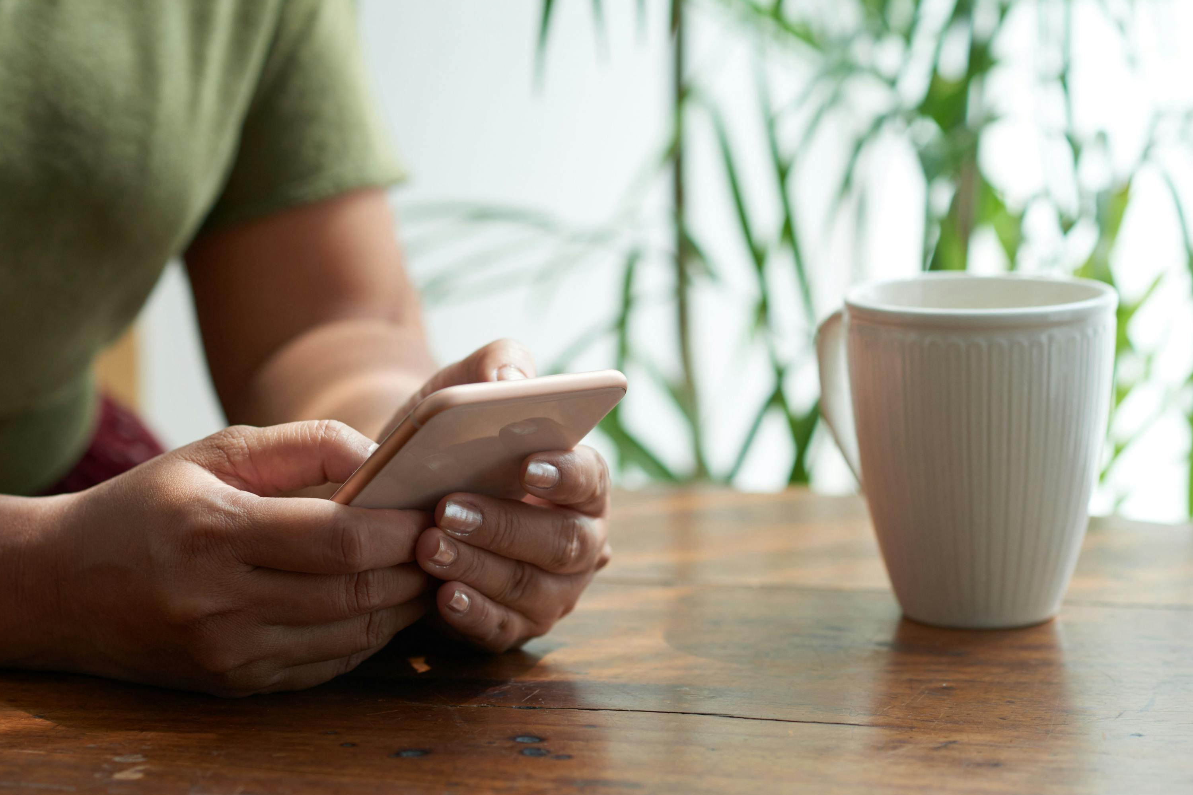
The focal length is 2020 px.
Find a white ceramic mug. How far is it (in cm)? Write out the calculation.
Location: (973, 433)
Opposite edges: (960, 274), (988, 625)
Span in pixels = sqrt((988 - 960)^2 + (625 - 274)^2) = 352 px
Actual span ≈ 11.6 cm
Distance from the camera = focal length * actual span / span in pixels = 2020 * 11.6 / 352 = 66.6 cm
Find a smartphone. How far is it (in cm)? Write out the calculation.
Location: (479, 437)
Opposite edges: (333, 495), (623, 382)
Span in pixels = sqrt((623 - 333)^2 + (495 - 382)^2) = 311 px
Actual span ≈ 9.3 cm
Distance from the camera = focal length * actual span / span in pixels = 2020 * 9.3 / 311 = 60.4 cm
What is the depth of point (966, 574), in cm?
67.5
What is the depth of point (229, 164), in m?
0.93
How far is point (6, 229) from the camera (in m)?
0.83
